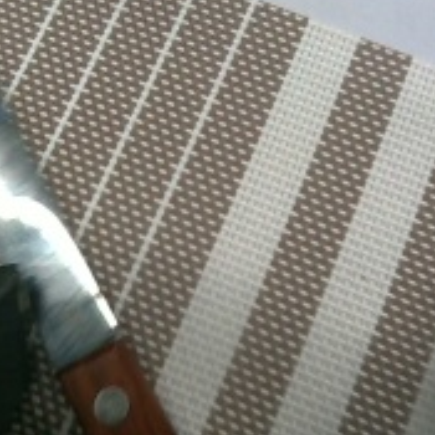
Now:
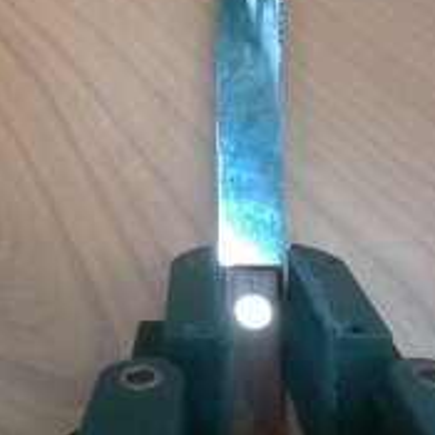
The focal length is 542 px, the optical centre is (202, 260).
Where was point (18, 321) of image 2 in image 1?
out of view
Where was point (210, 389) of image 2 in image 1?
on the gripper
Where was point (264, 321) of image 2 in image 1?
moved
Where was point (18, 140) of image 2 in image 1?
out of view
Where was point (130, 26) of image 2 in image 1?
out of view
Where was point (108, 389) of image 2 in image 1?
on the gripper
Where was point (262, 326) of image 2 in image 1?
moved
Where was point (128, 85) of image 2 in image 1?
out of view
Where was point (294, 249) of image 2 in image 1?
on the gripper
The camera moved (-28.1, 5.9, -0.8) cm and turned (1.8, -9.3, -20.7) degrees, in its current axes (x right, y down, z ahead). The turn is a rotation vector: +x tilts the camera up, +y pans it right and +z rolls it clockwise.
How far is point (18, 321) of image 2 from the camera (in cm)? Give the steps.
In image 1: out of view, so can't triangulate
Estimated depth ≈ 12.5 cm
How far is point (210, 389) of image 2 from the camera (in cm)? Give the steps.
In image 1: it moves with the camera, so can't triangulate
Estimated depth ≈ 7.5 cm
